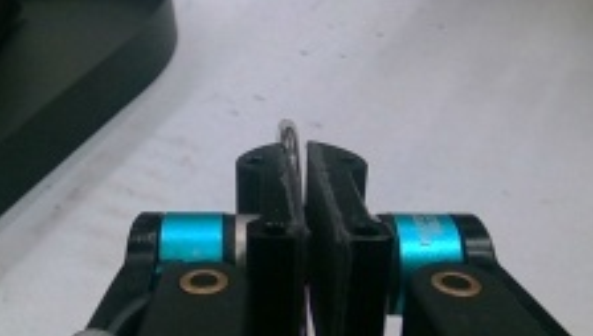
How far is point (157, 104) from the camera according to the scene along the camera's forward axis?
26.7cm

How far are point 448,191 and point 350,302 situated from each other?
0.155 m

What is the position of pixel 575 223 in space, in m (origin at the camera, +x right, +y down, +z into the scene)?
(0.101, 0.020, 0.218)

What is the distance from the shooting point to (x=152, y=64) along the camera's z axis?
0.897ft

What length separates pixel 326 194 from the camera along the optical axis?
93 millimetres

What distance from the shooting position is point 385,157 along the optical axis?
0.242m

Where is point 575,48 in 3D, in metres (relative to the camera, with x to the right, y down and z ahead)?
(0.136, -0.058, 0.296)

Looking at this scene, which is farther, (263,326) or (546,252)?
(546,252)

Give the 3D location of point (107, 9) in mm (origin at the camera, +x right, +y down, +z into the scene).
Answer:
(-109, -91, 324)

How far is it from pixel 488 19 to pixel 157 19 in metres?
0.173

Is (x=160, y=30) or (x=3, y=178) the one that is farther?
(x=160, y=30)

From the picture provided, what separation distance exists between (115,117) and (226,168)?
6.3cm

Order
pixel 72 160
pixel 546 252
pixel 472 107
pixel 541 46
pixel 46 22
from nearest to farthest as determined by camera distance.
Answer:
1. pixel 546 252
2. pixel 72 160
3. pixel 472 107
4. pixel 541 46
5. pixel 46 22

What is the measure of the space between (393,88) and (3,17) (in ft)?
0.694

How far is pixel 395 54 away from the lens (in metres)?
0.295

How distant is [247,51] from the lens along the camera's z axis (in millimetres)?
297

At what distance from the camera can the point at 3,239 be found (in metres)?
0.210

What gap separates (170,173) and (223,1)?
14.0 centimetres

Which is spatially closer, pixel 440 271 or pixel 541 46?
pixel 440 271

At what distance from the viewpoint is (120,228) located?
0.214 m

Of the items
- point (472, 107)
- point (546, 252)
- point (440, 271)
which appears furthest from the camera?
point (472, 107)

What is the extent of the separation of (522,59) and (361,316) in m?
0.242

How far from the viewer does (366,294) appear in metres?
0.083
